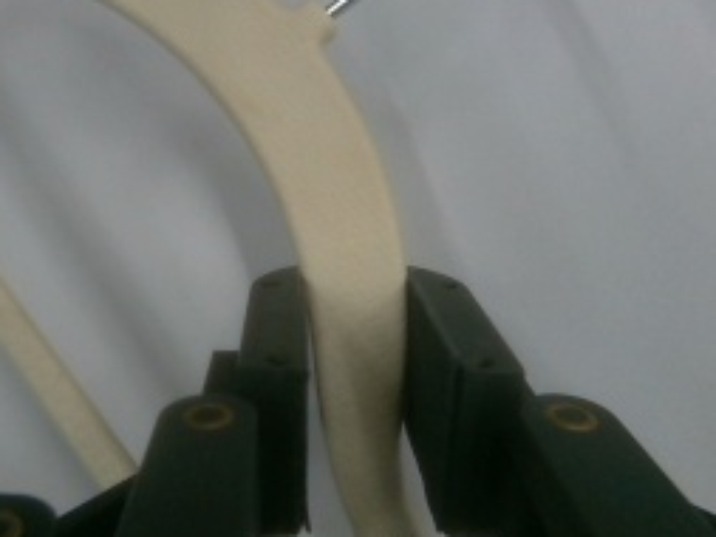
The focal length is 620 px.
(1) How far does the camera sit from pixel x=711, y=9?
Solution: about 147 millimetres
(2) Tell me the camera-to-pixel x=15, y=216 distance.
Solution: about 120 millimetres
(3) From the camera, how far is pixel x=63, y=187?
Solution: about 123 millimetres
